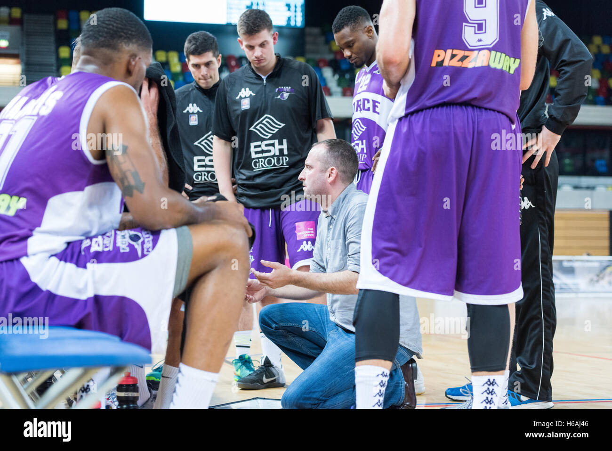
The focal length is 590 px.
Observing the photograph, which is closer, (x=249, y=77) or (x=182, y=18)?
(x=249, y=77)

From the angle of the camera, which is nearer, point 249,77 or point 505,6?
point 505,6

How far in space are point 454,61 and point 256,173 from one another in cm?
190

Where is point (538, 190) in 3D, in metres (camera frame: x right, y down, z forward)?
(1.02, -0.15, 2.58)

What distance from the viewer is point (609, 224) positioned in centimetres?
1463

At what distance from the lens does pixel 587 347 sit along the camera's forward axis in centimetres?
458

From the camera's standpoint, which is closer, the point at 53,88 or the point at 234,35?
the point at 53,88

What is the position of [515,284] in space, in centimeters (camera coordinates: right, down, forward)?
(62, 17, 175)

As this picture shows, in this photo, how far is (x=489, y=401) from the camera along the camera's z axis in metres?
1.70

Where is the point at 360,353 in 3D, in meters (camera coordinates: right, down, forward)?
(0.15, 0.36, 1.65)

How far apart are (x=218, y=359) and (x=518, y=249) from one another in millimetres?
930

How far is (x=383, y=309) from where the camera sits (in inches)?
65.6

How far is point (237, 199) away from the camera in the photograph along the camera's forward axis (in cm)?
361

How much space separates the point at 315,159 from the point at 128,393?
4.00 feet

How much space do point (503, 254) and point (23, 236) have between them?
1314 mm

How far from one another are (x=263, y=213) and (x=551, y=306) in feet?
5.39

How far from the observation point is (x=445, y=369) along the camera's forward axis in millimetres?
3545

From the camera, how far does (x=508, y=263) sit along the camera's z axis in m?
1.72

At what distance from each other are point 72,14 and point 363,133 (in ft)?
38.3

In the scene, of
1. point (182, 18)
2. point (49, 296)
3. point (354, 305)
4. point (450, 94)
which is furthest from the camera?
point (182, 18)

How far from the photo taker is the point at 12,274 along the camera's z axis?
4.90 ft

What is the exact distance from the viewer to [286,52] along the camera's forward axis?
1417cm

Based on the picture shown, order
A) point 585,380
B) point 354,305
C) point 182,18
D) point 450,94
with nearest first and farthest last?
point 450,94 → point 354,305 → point 585,380 → point 182,18
